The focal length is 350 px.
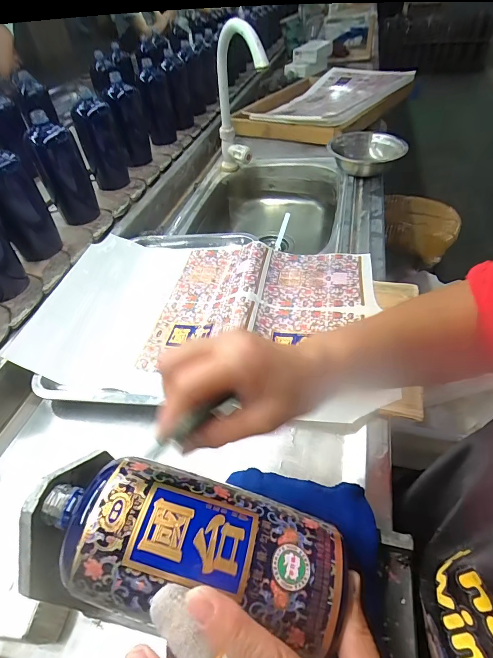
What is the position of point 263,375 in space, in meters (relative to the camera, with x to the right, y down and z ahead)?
(0.010, 0.028, 0.212)

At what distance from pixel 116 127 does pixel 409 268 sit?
0.854 m

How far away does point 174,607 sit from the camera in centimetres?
17.4

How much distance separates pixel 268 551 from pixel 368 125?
116.3cm

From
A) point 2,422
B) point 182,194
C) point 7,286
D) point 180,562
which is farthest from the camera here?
point 182,194

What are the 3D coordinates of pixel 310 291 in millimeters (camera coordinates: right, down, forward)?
(95, -56, 520)

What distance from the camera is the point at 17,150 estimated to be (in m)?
0.614

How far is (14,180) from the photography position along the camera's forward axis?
559 mm

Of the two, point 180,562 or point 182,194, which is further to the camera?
point 182,194

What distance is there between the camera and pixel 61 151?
642 millimetres

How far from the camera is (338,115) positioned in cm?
92.9

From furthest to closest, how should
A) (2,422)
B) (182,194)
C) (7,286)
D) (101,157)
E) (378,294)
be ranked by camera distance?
1. (182,194)
2. (101,157)
3. (7,286)
4. (378,294)
5. (2,422)

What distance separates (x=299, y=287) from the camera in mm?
529

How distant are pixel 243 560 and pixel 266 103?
6.326 feet

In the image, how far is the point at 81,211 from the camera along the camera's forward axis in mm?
707

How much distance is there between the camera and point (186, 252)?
0.630 m

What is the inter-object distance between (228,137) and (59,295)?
54.8 cm

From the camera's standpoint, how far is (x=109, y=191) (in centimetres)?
82.2

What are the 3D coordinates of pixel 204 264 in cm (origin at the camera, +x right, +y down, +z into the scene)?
(-7.0, -10.9, 59.5)

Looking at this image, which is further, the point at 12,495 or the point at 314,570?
the point at 12,495

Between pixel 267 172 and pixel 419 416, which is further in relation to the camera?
pixel 267 172

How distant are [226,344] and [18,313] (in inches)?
18.16

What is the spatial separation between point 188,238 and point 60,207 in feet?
0.927
